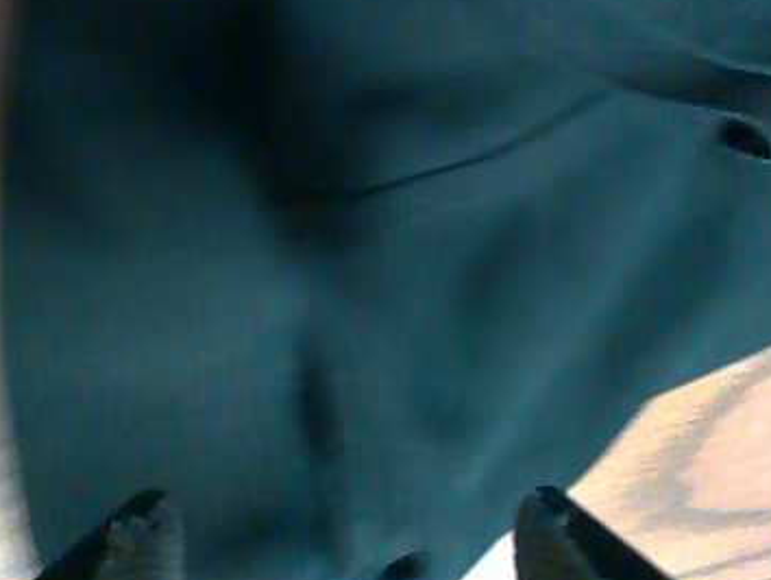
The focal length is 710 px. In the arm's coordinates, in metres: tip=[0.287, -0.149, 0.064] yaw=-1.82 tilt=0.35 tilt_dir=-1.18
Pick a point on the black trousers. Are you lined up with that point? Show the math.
Black trousers: pixel (410, 208)
Where the gripper would land: (255, 339)
Gap right in the picture: about 0.037 m
Gap up in the picture: about 0.029 m
Picture right, in the arm's axes = (cos(yaw), sin(yaw)) = (cos(-1.82), sin(-1.82)) = (-0.247, -0.969)
Picture up, in the arm's axes = (-sin(yaw), cos(yaw)) = (0.969, -0.247)
Move = gap right * picture right + gap up * picture up = 0.037 * (-0.247, -0.969) + 0.029 * (0.969, -0.247) = (0.019, -0.043) m
Goal = tip + move = (0.287, -0.149) + (0.019, -0.043) = (0.306, -0.192) m
Distance to move = sqrt(0.019^2 + (-0.043)^2) = 0.047 m
Lined up (within 0.02 m)? 0.047 >= 0.02, so no
